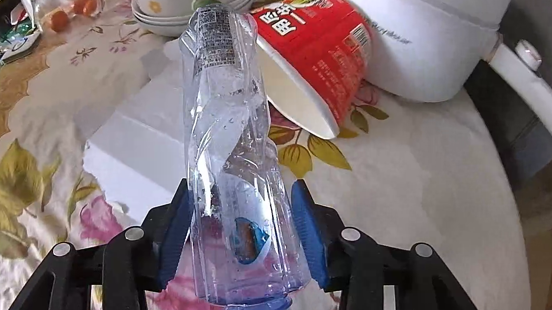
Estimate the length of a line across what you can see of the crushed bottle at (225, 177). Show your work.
True size ~ 4.3 cm
Edge pixels: (187, 181), (280, 172)
Apparent size = sqrt((280 - 187)**2 + (181 - 172)**2) = 93 px
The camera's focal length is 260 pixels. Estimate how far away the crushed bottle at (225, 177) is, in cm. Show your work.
Depth = focal length * true size / apparent size = 260 * 4.3 / 93 = 12.0 cm
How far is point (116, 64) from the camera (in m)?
0.282
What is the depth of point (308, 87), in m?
0.172
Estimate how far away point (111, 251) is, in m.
0.064
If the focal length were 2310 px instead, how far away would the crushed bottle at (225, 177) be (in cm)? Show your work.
Depth = focal length * true size / apparent size = 2310 * 4.3 / 93 = 106.8 cm
